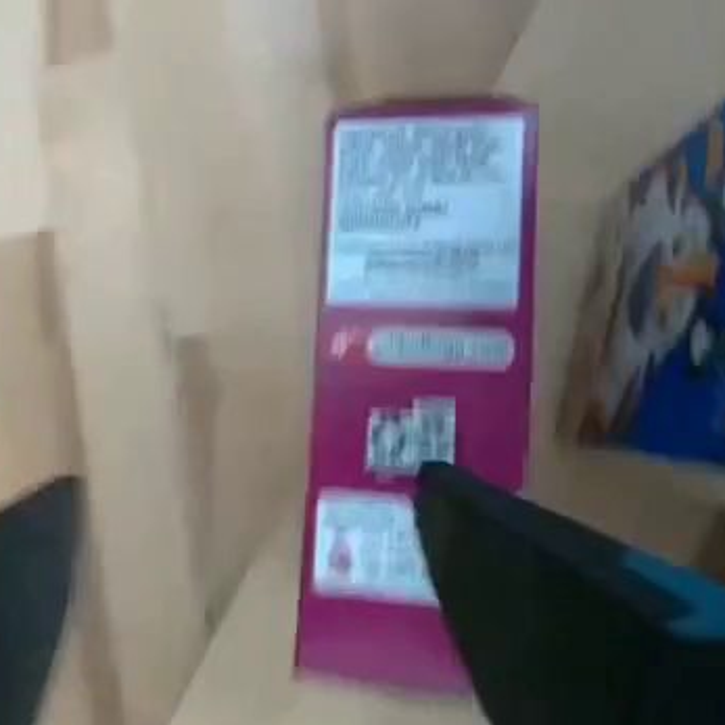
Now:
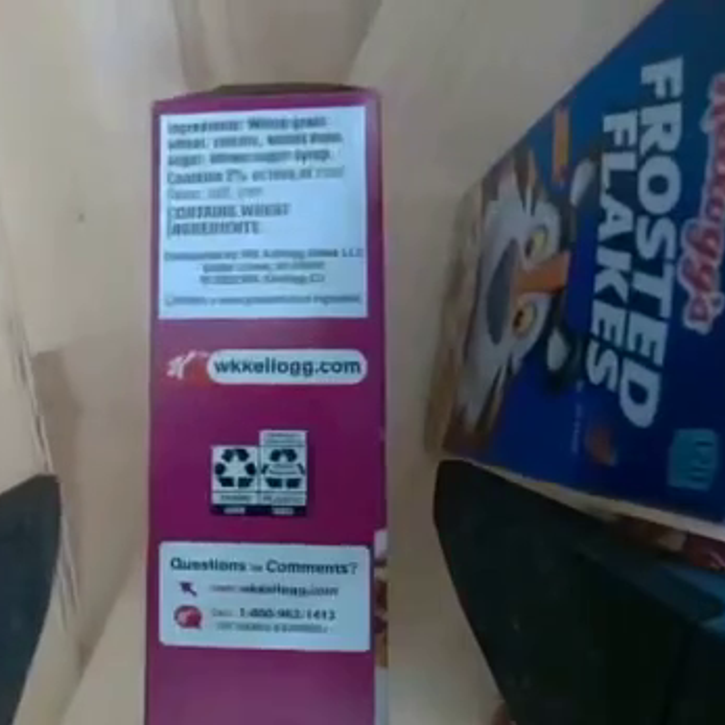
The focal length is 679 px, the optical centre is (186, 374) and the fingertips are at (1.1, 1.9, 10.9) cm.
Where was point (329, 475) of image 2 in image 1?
[475, 443]
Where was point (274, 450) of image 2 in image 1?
[426, 418]
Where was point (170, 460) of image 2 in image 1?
[330, 424]
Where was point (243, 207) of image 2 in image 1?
[407, 206]
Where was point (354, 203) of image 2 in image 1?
[508, 203]
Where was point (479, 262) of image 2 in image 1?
[623, 261]
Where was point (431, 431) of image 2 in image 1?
[566, 424]
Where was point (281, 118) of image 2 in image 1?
[444, 126]
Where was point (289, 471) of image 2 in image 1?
[434, 440]
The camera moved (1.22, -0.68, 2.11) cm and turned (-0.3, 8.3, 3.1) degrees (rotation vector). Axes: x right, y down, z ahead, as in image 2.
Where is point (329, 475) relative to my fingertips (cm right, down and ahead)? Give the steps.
In image 1: (475, 443)
Lens distortion: small
Corrected for the turn = (475, 443) rotated by (0.3, -8.3, -3.1) degrees = (368, 424)
Disparity in y = 424 - 475 = -51 px
Pixels from centre = 424 - 374 = 50 px
Depth = (focal length × move down - pixels from centre × move ahead) / disparity = (679 × (-0.68) - 50 × 2.11) / (-51) = (-461.72 - 105.5) / (-51) = -567.22 / (-51) = 11.1 cm
Right of the camera = (x - centre x) × depth / focal length = (329 - 186) × 11.1 / 679 = 2.3 cm
Down from the camera = (y - centre y) × depth / focal length = (475 - 374) × 11.1 / 679 = 1.7 cm
Offset = (right, down, depth) - fingertips = (2.3, 1.7, 11.1) - (1.1, 1.9, 10.9) = (1.2, -0.2, 0.2) cm
Between the fingers? yes
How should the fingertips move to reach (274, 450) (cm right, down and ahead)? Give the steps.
In image 1: (426, 418)
Lens distortion: small
Corrected for the turn = (426, 418) rotated by (0.3, -8.3, -3.1) degrees = (322, 403)
Disparity in x = 322 - 274 = 48 px
Pixels from centre = 322 - 186 = 136 px
Depth = (focal length × move right - pixels from centre × move ahead) / disparity = (679 × 1.22 - 136 × 2.11) / 48 = (828.38 - 286.96) / 48 = 541.42 / 48 = 11.3 cm
Right of the camera = (x - centre x) × depth / focal length = (274 - 186) × 11.3 / 679 = 1.5 cm
Down from the camera = (y - centre y) × depth / focal length = (450 - 374) × 11.3 / 679 = 1.3 cm
Offset = (right, down, depth) - fingertips = (1.5, 1.3, 11.3) - (1.1, 1.9, 10.9) = (0.4, -0.6, 0.4) cm
Between the fingers? maybe
